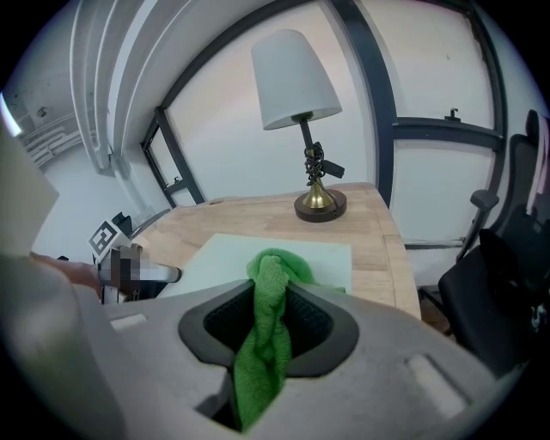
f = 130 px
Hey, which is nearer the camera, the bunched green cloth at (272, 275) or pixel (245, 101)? the bunched green cloth at (272, 275)
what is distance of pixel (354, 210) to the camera 27.1 centimetres
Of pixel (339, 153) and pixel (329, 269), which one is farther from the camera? pixel (339, 153)
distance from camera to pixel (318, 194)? 28.5 centimetres
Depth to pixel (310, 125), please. 60.3 centimetres
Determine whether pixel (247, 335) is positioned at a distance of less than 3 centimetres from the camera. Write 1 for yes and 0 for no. 0
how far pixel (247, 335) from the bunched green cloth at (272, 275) 5.7 centimetres
